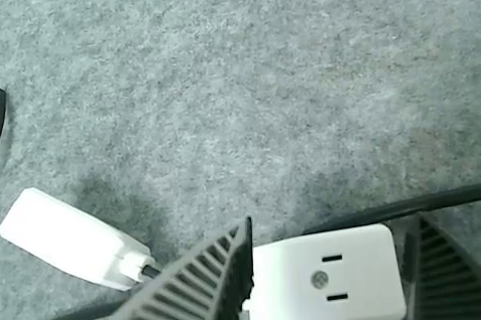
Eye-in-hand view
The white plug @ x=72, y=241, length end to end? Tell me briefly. Tip to tip, the white plug @ x=72, y=241 measures about 2.2 in.
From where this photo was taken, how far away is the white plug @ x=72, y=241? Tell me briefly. Measured from the camera, the white plug @ x=72, y=241 is 6.3 in away.
